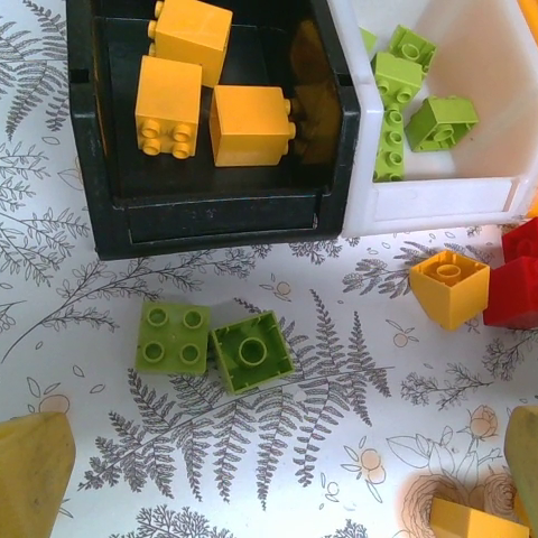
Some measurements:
Cutting a strip off one side of this photo to lose the red lego at (531,296) but keep the orange-yellow lego at (252,129), which side should I cut, left or right? Answer: right
Would a coin placed midway between the small orange-yellow plastic brick at (168,89) and the red lego at (531,296) be on the right of the red lego at (531,296) in the photo? Answer: no
A scanner reads this picture one horizontal line at a time, beginning with the bottom line. Which of the red lego at (531,296) or the small orange-yellow plastic brick at (168,89) does it reach first? Answer: the red lego
If you spun the picture half a turn, which of the orange-yellow lego at (252,129) or the red lego at (531,296) would sit lower in the frame? Answer: the orange-yellow lego
If you stood in front of the camera facing into its lens, which hand would be on the side of the white container at (482,182): right or left? Answer: left
If the orange-yellow lego at (252,129) drifted to the left in the image, would it gain clearance from the small orange-yellow plastic brick at (168,89)? Answer: no
